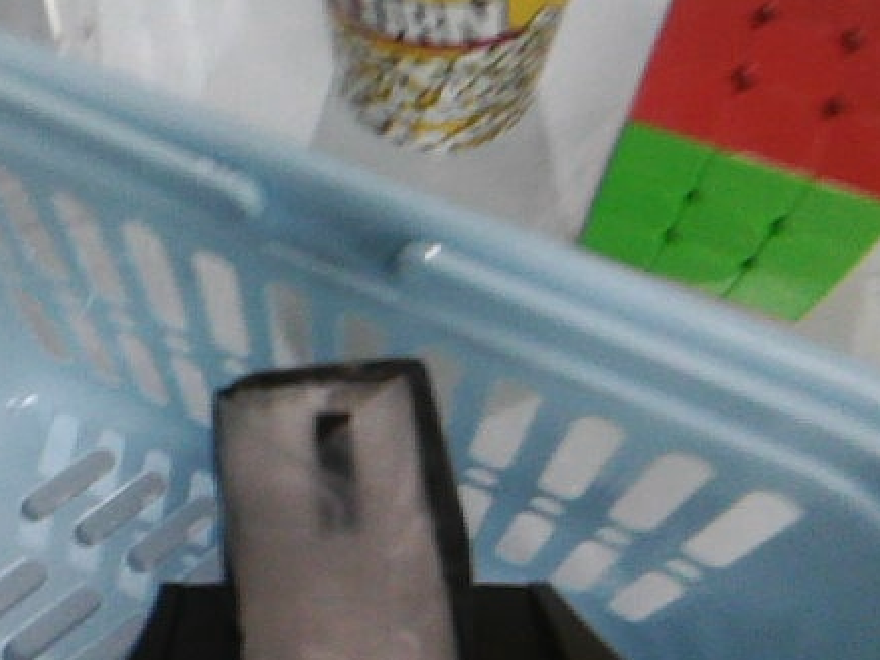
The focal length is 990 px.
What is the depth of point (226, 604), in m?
0.106
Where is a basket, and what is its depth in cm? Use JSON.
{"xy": [305, 206], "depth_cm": 20.4}
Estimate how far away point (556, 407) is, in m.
0.214
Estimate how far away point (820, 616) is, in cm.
22.1
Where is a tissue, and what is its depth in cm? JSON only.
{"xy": [341, 578], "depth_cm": 9.8}
